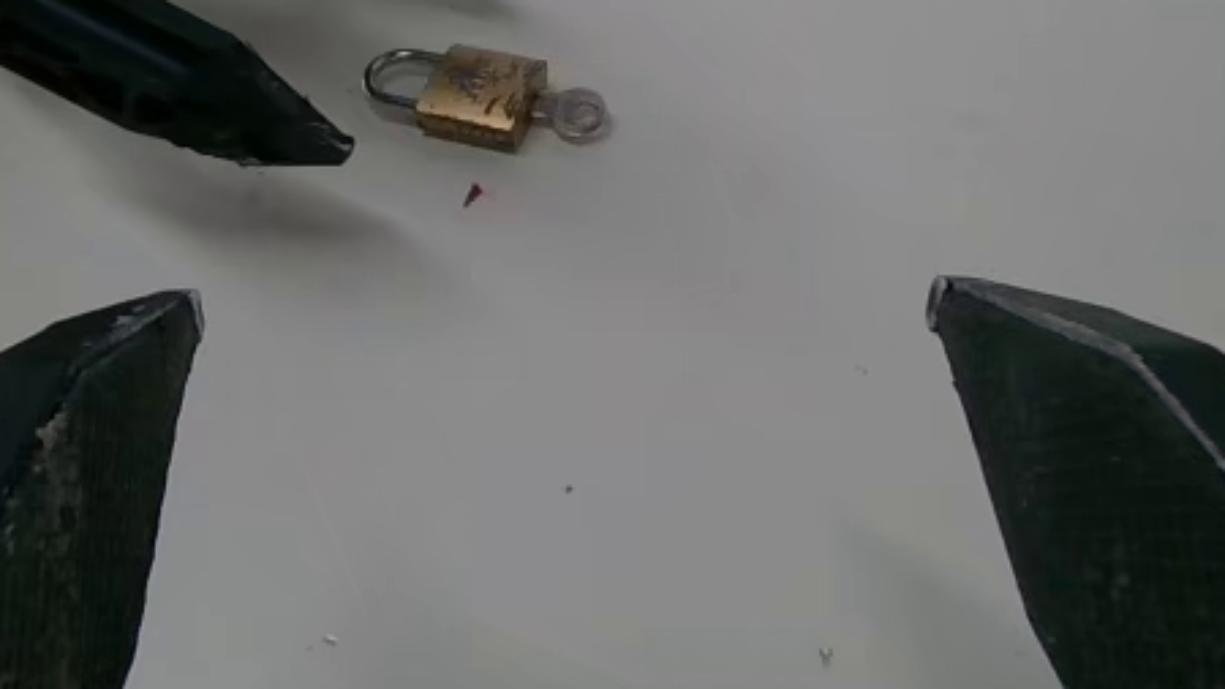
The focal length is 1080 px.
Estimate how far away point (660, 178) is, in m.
0.223
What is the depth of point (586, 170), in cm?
22.7
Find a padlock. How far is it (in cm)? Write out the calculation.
Location: (485, 99)
Edge pixels: (364, 80), (607, 117)
Apparent size = √((607 - 364)² + (117 - 80)²) = 246 px
Real size ≈ 5.7 cm
Distance = focal length · real size / apparent size = 1080 · 5.7 / 246 = 25.0 cm
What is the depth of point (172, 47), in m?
0.192
